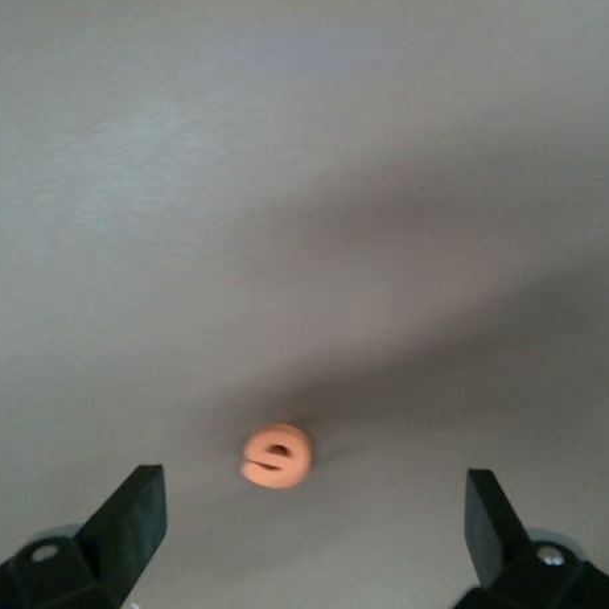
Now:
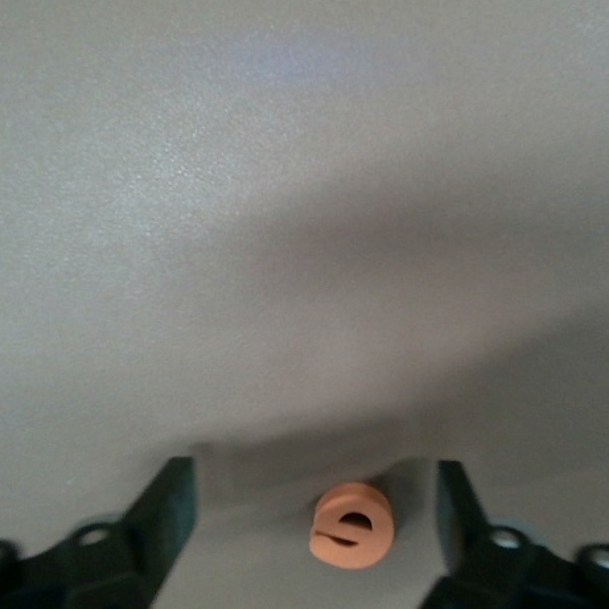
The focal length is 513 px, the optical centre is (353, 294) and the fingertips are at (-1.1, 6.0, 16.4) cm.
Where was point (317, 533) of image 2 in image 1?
[247, 460]
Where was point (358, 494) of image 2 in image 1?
[280, 431]
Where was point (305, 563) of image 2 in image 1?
[242, 485]
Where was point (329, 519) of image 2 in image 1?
[258, 450]
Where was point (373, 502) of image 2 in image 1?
[295, 438]
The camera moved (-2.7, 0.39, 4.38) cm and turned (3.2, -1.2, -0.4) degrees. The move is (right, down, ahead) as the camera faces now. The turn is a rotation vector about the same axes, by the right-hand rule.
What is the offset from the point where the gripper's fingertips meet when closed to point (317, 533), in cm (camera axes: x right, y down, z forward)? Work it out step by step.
Same point in image 1: (247, 460)
Lens distortion: small
Corrected for the turn = (247, 460) rotated by (-3.2, 1.2, 0.4) degrees = (255, 491)
Shift in x = 255 − 317 = -62 px
Pixels from centre = 255 − 353 = -98 px
Depth = (focal length × move right − pixels from centre × move ahead) ÷ shift = (513 × (-2.7) − (-98) × 4.38) ÷ (-62) = (-1385.1 − (-429.24)) ÷ (-62) = -955.86 ÷ (-62) = 15.4 cm
Right of the camera = (x − centre x) × depth ÷ focal length = (317 − 353) × 15.4 ÷ 513 = -1.1 cm
Down from the camera = (y − centre y) × depth ÷ focal length = (533 − 294) × 15.4 ÷ 513 = 7.2 cm
Offset = (right, down, depth) − fingertips = (-1.1, 7.2, 15.4) − (-1.1, 6.0, 16.4) = (0.0, 1.2, -1.0) cm
Between the fingers? maybe
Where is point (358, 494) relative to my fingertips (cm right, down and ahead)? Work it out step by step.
Same point in image 1: (280, 431)
Lens distortion: small
Corrected for the turn = (280, 431) rotated by (-3.2, 1.2, 0.4) degrees = (289, 461)
Shift in x = 289 − 358 = -69 px
Pixels from centre = 289 − 353 = -64 px
Depth = (focal length × move right − pixels from centre × move ahead) ÷ shift = (513 × (-2.7) − (-64) × 4.38) ÷ (-69) = (-1385.1 − (-280.32)) ÷ (-69) = -1104.78 ÷ (-69) = 16.0 cm
Right of the camera = (x − centre x) × depth ÷ focal length = (358 − 353) × 16.0 ÷ 513 = 0.2 cm
Down from the camera = (y − centre y) × depth ÷ focal length = (494 − 294) × 16.0 ÷ 513 = 6.2 cm
Offset = (right, down, depth) − fingertips = (0.2, 6.2, 16.0) − (-1.1, 6.0, 16.4) = (1.3, 0.2, -0.4) cm
Between the fingers? yes
